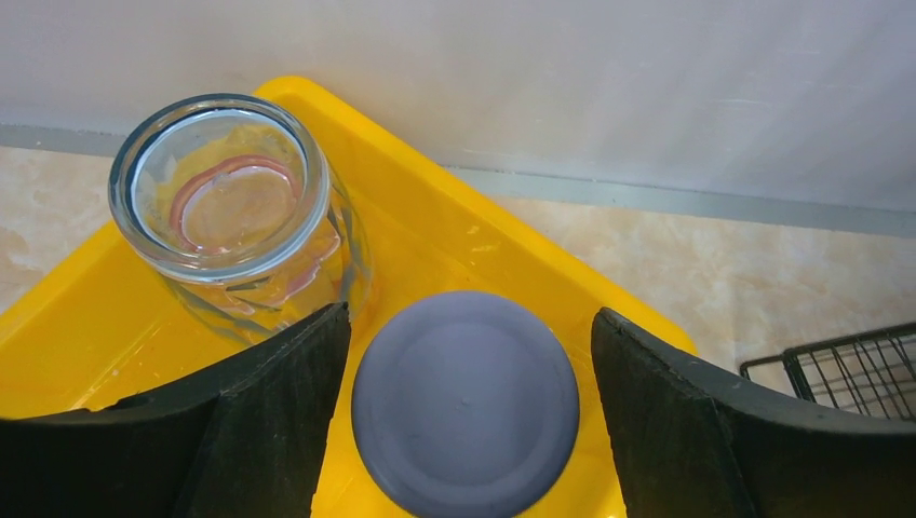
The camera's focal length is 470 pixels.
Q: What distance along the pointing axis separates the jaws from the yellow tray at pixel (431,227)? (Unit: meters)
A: 0.094
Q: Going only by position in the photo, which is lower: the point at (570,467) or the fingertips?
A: The point at (570,467)
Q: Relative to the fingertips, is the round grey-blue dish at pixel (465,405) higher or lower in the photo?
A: Lower
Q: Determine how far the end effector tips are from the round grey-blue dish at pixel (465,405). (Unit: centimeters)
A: 4.1
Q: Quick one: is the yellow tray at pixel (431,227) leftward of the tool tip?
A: Yes
